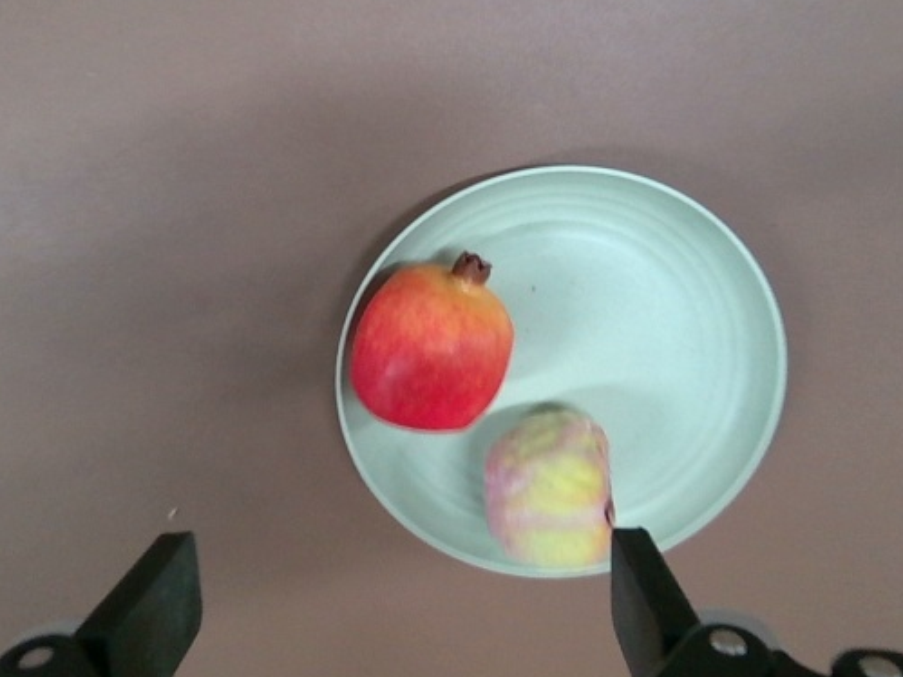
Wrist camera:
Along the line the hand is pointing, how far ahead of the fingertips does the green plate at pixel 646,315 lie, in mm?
200 mm in the pointing direction.
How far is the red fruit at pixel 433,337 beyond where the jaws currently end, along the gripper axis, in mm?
138 mm forward.
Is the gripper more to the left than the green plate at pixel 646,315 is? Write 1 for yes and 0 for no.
1
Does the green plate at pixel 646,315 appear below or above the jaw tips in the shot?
In the shot, the green plate at pixel 646,315 is above the jaw tips.
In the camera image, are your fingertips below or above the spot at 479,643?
The fingertips appear above the spot at 479,643 in the camera image.
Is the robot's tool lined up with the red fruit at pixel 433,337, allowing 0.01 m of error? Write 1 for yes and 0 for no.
0
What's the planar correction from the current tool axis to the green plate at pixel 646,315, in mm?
Go 113 mm right and 22 mm up.
